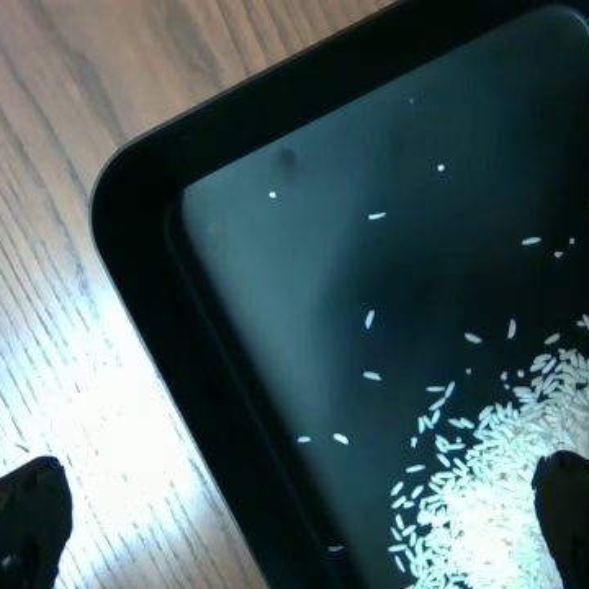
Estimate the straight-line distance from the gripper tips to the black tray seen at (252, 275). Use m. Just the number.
0.109
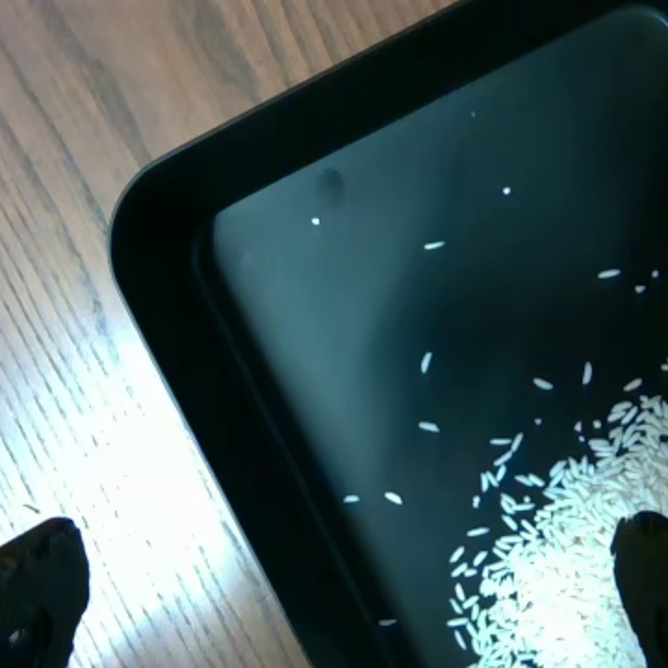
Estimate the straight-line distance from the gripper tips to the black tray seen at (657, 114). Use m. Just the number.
0.163
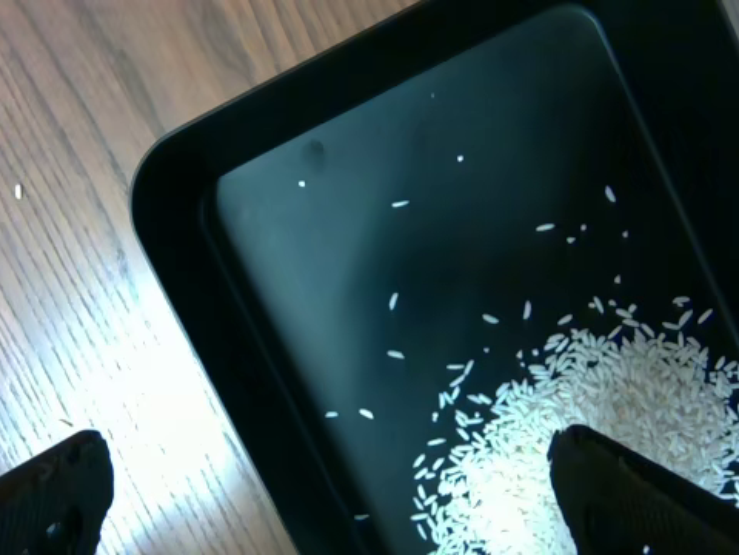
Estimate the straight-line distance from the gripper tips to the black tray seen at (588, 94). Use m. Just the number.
0.164
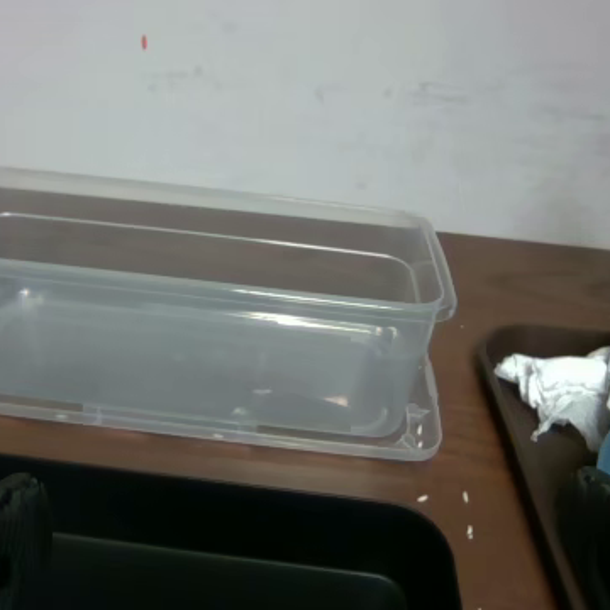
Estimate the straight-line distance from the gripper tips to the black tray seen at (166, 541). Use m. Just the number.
0.194
